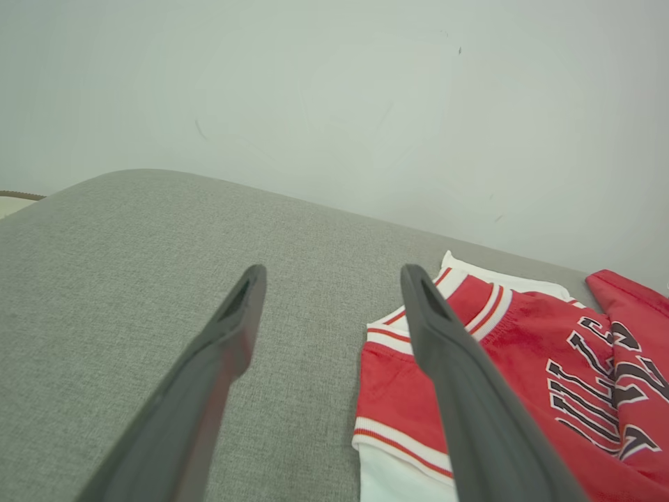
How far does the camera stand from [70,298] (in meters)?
0.218

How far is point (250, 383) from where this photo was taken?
0.196 m

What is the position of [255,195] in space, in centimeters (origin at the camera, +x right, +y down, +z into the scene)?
(-9.9, -6.9, 42.5)

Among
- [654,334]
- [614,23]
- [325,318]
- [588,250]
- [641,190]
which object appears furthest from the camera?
[588,250]

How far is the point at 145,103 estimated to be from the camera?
55.9 centimetres

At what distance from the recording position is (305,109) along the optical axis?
55.5 cm

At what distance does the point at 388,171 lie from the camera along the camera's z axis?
595 mm

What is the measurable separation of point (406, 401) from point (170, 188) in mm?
339

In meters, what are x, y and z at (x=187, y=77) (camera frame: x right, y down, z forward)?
(-0.240, -0.284, 0.539)

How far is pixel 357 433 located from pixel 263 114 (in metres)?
0.518

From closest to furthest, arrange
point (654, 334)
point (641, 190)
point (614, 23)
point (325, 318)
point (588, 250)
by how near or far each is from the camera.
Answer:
point (325, 318) → point (654, 334) → point (614, 23) → point (641, 190) → point (588, 250)

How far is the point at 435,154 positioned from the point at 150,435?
1.945ft

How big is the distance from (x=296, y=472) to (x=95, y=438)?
0.319ft

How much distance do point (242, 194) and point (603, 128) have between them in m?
0.583

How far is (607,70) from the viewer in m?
0.508

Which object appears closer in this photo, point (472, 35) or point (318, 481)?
point (318, 481)

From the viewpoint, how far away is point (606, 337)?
11.03 inches

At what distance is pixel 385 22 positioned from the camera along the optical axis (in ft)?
1.621

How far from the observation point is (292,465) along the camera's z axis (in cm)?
16.7

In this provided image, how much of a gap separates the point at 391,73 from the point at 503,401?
557 mm

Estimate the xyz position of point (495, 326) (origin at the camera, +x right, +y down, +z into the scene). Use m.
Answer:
(0.118, 0.055, 0.252)

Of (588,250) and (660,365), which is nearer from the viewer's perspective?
(660,365)

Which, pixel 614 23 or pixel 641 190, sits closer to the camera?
pixel 614 23
